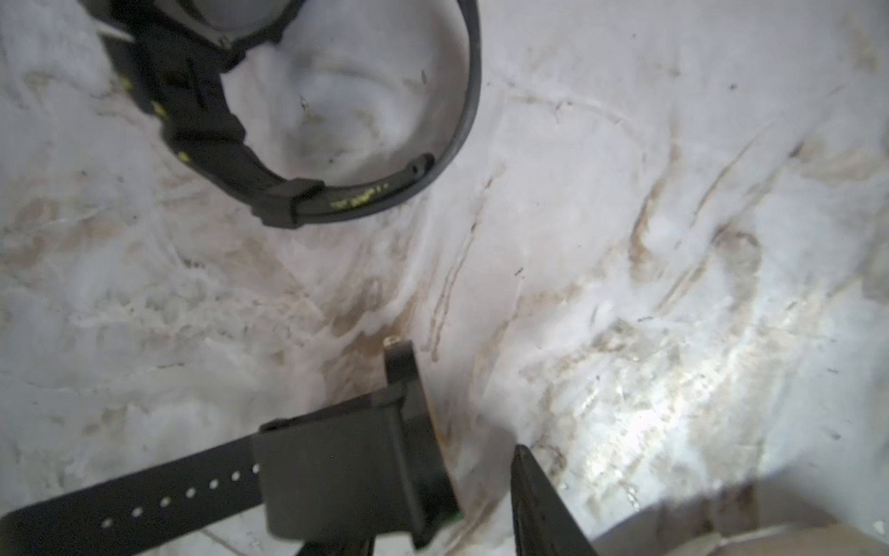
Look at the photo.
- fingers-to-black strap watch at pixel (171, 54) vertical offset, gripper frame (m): 0.101 up
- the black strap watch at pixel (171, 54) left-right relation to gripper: left
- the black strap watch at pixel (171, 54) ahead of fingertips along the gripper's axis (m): 0.025
